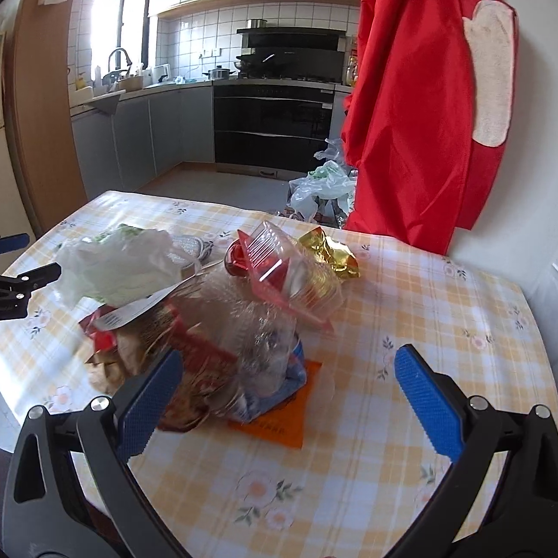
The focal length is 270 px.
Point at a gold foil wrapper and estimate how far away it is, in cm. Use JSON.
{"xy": [328, 250], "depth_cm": 43.7}
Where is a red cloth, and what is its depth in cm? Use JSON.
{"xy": [407, 134], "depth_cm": 36.6}
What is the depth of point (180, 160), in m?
1.97
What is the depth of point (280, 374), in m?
0.25
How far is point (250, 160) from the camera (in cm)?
191.1
